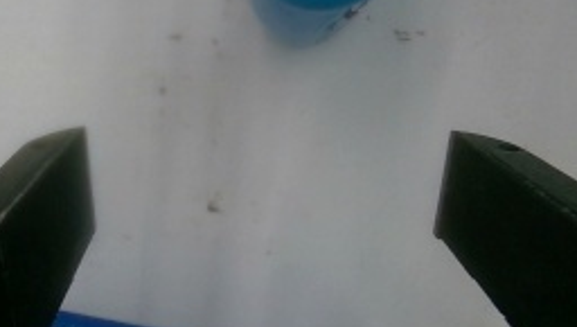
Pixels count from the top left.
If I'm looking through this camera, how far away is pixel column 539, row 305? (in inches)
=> 3.2 in
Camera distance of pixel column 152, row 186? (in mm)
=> 289 mm
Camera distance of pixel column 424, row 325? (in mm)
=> 305 mm
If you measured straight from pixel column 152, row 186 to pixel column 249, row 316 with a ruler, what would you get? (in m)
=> 0.100 m
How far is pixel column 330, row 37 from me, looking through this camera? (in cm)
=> 27.3 cm
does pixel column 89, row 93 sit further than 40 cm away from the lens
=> No
